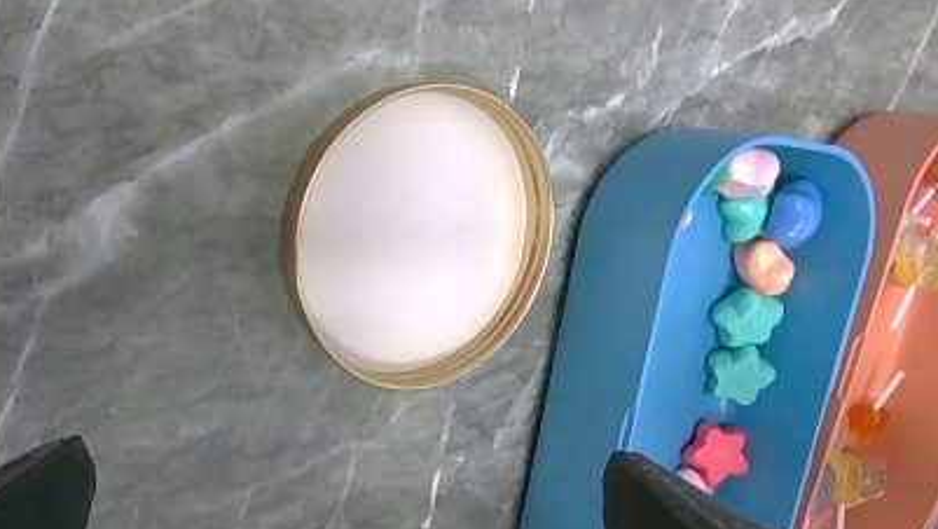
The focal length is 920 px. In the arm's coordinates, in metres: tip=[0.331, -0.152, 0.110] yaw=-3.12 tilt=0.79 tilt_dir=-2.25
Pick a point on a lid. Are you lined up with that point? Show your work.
Lid: at (419, 209)
Going straight down, the gripper lands at: (142, 325)
Gap right in the picture ~ 0.080 m
Gap up in the picture ~ 0.023 m
Picture right, in the arm's axes = (cos(yaw), sin(yaw)) = (cos(-3.12), sin(-3.12)) = (-1.000, -0.022)
Picture up, in the arm's axes = (-sin(yaw), cos(yaw)) = (0.022, -1.000)
Move = gap right * picture right + gap up * picture up = 0.080 * (-1.000, -0.022) + 0.023 * (0.022, -1.000) = (-0.079, -0.025) m
New position = tip + move = (0.331, -0.152) + (-0.079, -0.025) = (0.252, -0.177) m
Distance to move = sqrt((-0.079)**2 + (-0.025)**2) = 0.083 m
Lined up (within 0.02 m)? 0.083 >= 0.02, so no
